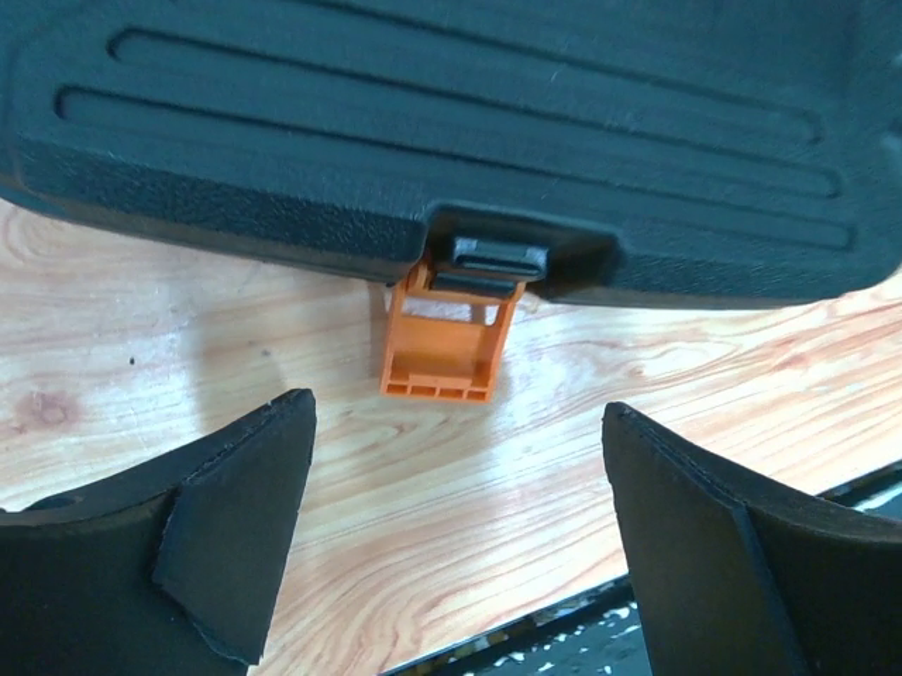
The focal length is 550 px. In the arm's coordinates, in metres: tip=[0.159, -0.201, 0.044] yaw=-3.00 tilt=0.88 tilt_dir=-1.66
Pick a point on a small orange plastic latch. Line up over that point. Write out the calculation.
Small orange plastic latch: pixel (446, 359)
Where the gripper would land: (434, 398)
Offset right in the image: about 0.002 m
Offset up in the image: about 0.012 m
Image right, in the arm's axes = (cos(yaw), sin(yaw)) = (cos(-3.00), sin(-3.00)) = (-0.990, -0.141)
Image up, in the arm's axes = (-sin(yaw), cos(yaw)) = (0.141, -0.990)
Move = offset right * image right + offset up * image up = 0.002 * (-0.990, -0.141) + 0.012 * (0.141, -0.990) = (0.000, -0.012) m
New position = tip + move = (0.159, -0.201) + (0.000, -0.012) = (0.159, -0.213) m
Distance to move = sqrt(0.000^2 + (-0.012)^2) = 0.012 m
Lined up before moving (within 0.02 m)? 0.012 < 0.02, so yes
